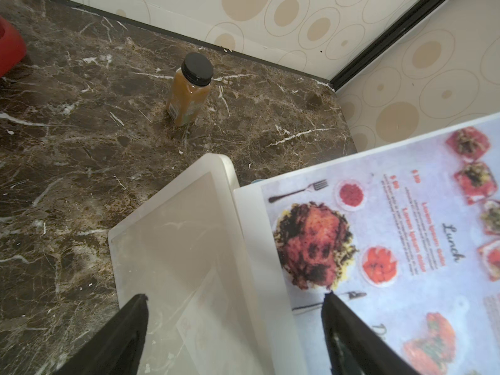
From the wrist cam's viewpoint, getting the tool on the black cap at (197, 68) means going up.
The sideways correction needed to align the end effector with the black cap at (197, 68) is 5 cm to the left.
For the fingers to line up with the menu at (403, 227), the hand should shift 8 cm to the right.
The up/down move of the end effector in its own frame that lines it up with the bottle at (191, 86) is 7 cm up.
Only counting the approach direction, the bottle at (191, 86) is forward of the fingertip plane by 26 cm.
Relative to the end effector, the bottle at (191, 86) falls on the left.
